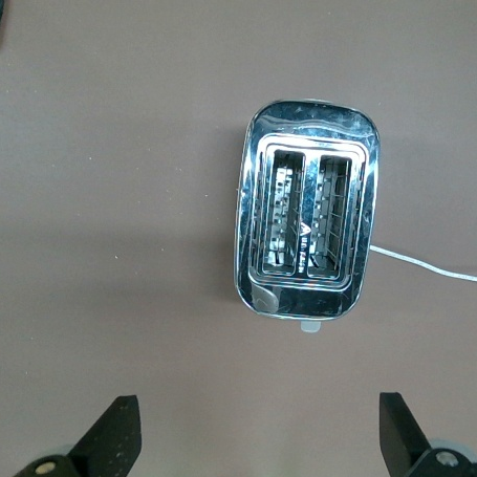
> What's the depth to the toaster?
A) 83.4 cm B) 45.2 cm
B
> How long is the toaster, measured along its longest visible side?
A) 2.7 cm B) 24.6 cm C) 11.7 cm D) 5.6 cm
B
> How wide is the toaster, so I know how far to open the claw?
A) 31.8 cm B) 15.3 cm
B
